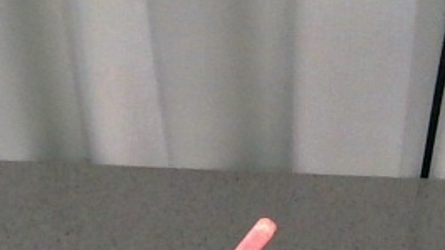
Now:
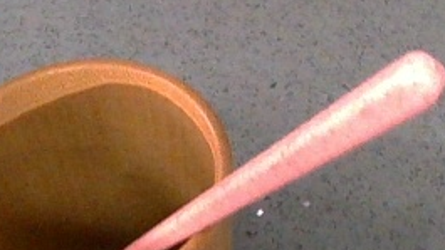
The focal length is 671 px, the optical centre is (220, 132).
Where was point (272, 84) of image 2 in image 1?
out of view
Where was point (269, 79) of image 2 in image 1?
out of view
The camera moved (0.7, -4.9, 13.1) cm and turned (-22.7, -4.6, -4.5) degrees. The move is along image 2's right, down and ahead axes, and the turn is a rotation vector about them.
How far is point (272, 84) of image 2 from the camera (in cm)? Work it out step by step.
Same point in image 1: out of view, so can't triangulate
Depth by eye ≈ 36.9 cm
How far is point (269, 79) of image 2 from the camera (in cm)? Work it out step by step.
Same point in image 1: out of view, so can't triangulate
Depth by eye ≈ 37.1 cm
